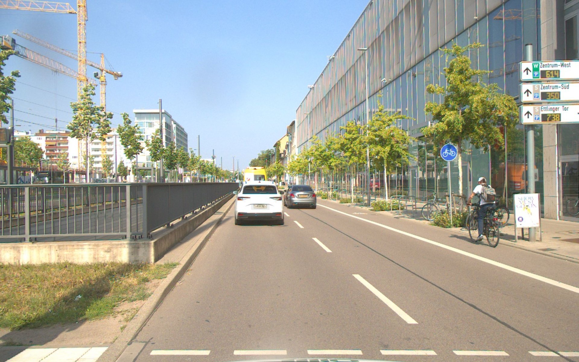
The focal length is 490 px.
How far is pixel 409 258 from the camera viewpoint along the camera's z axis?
35.9ft

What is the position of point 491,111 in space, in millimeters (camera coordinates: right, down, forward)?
(7313, -2369, 18069)

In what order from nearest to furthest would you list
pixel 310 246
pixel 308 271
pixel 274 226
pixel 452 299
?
pixel 452 299, pixel 308 271, pixel 310 246, pixel 274 226

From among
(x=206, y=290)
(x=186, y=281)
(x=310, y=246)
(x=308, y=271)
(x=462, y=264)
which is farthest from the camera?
(x=310, y=246)

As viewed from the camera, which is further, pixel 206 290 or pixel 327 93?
pixel 327 93

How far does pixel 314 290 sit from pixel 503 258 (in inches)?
223

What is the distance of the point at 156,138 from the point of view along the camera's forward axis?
46.8 m

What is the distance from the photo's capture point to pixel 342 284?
8014 millimetres

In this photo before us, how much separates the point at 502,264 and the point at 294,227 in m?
9.19

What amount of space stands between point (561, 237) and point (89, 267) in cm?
1249

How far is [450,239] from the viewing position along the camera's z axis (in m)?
15.1

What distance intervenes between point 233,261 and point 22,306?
4.70 m

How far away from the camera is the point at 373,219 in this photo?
76.0ft

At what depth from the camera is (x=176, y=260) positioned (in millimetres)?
9576

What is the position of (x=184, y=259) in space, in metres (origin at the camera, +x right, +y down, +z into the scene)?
(-2.16, 1.53, 9.54)

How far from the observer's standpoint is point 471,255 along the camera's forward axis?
1154cm

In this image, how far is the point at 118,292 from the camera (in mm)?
6722

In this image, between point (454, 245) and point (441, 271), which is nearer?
point (441, 271)

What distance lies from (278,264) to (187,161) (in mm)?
58484

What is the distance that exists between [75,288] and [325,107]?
66616mm

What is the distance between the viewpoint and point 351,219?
23056 millimetres

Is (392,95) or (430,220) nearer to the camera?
(430,220)

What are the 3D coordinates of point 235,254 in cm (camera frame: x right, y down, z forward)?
(-141, 172, 1156)
